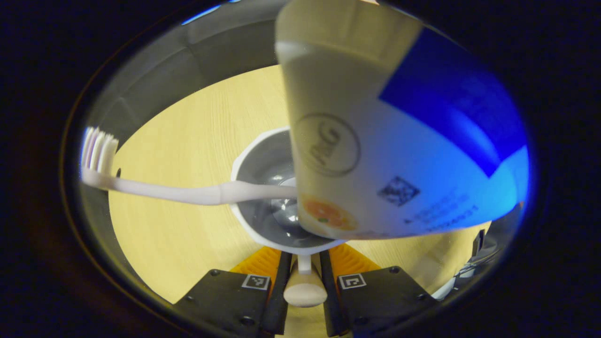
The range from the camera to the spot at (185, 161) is 19.3 cm.
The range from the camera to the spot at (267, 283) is 6.1 cm.
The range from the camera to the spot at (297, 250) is 7.2 cm.
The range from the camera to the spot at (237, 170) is 8.2 cm.
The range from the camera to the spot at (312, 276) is 7.2 cm.
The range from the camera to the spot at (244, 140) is 20.0 cm.
